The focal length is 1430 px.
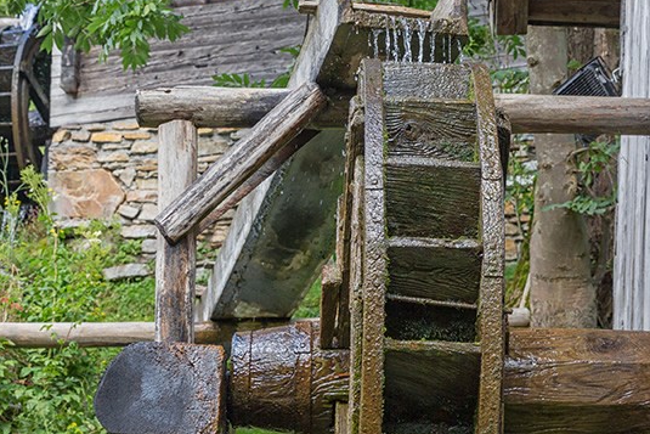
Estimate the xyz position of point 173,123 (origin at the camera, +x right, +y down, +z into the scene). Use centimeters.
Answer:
(-67, -41, 632)

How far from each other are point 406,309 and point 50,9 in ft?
18.3

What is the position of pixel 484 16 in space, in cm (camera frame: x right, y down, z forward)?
(135, -170, 1224)

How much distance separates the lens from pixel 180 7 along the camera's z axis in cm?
1376

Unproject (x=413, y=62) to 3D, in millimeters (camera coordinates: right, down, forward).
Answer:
(342, -594, 5542)

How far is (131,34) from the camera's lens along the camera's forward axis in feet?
30.4

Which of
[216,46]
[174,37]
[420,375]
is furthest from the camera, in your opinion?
[216,46]

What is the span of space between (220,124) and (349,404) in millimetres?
1673

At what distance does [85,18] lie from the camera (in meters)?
10.1

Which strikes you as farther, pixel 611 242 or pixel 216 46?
pixel 216 46

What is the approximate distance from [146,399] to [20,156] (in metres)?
9.53

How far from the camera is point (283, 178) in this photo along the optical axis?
6.52m

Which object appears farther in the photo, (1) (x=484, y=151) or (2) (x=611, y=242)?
(2) (x=611, y=242)

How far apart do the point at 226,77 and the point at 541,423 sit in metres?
5.08

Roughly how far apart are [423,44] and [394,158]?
0.88 metres

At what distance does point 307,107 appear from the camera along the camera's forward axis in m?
6.03

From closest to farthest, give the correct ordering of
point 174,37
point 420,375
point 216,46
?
point 420,375 < point 174,37 < point 216,46

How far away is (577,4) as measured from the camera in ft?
25.9

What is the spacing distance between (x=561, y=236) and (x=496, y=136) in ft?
12.3

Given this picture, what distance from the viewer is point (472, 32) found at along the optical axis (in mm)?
11121

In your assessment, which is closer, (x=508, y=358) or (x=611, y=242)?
(x=508, y=358)

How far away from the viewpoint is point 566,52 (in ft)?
29.5

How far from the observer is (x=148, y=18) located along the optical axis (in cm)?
929
